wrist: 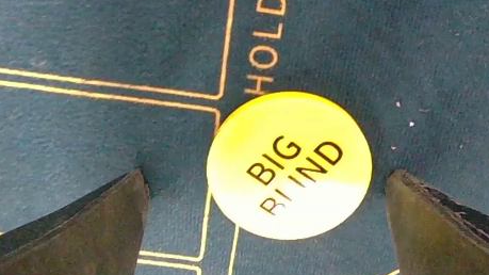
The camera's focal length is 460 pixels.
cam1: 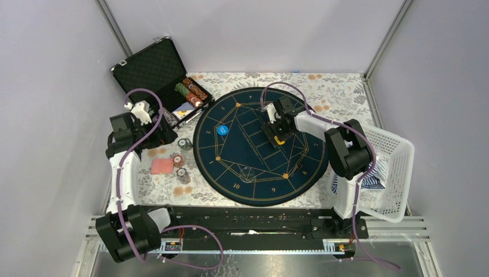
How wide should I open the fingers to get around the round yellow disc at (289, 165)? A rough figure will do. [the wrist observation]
Around 50 mm, I'd say.

